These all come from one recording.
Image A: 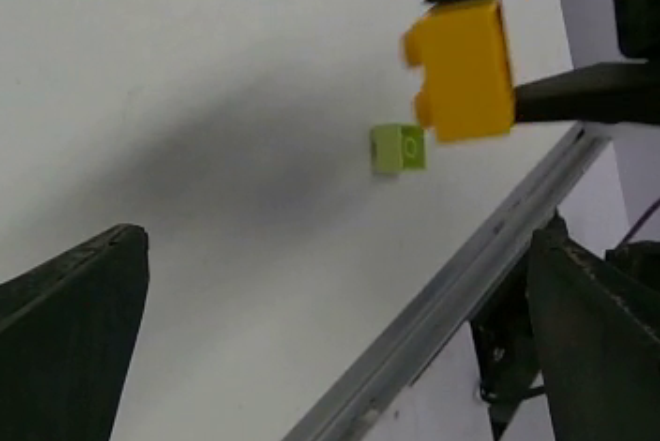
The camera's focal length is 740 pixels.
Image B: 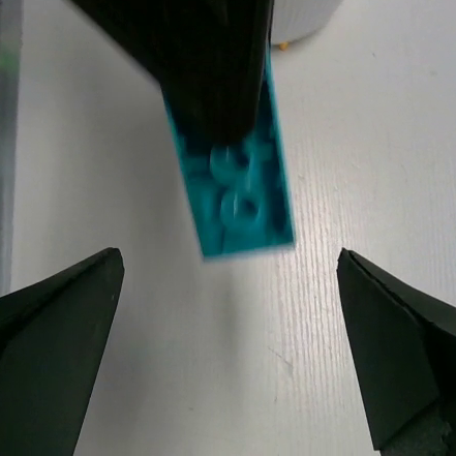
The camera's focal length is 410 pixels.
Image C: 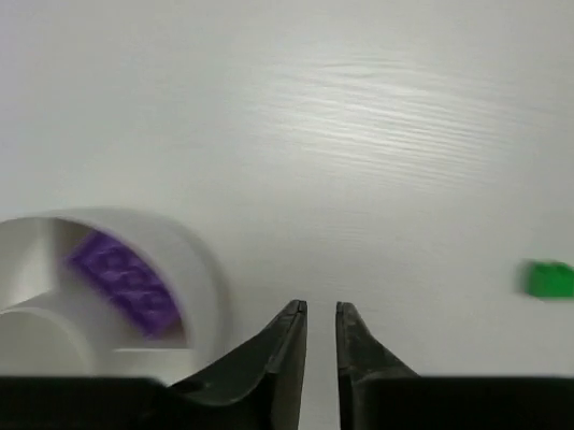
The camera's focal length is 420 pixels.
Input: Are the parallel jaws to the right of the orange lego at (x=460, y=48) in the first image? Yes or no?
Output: No
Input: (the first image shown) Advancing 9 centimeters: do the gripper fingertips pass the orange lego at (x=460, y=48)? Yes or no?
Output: Yes
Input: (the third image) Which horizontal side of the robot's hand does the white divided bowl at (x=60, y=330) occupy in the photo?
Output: left
